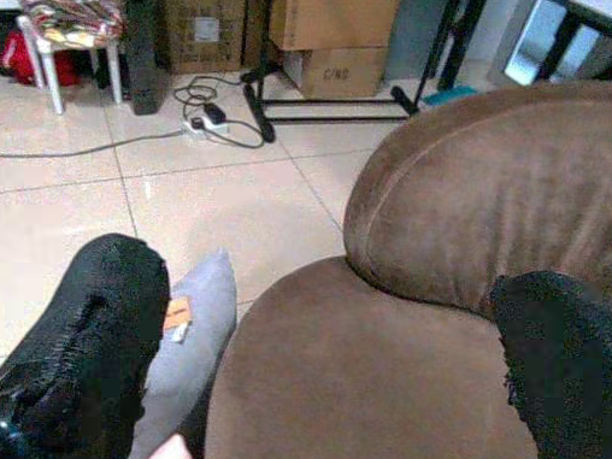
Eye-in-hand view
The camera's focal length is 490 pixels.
The distance from the camera to the point at (x=70, y=271) comes out to eighty-three millimetres.
Going straight from the point at (x=404, y=316) to the point at (x=316, y=318) covers one hundred thirty-two millimetres.
The real-world distance between the point at (x=434, y=447) and the point at (x=70, y=271) is approximately five hundred fifty-two millimetres.
The distance between the lens and the point at (x=66, y=37) is one thousand four hundred ninety-eight millimetres.
From where the picture was taken, the point at (x=207, y=337) is about six hundred fifty-two millimetres away.
The estimated depth of the point at (x=316, y=318) from the camera is six hundred seventy-one millimetres.
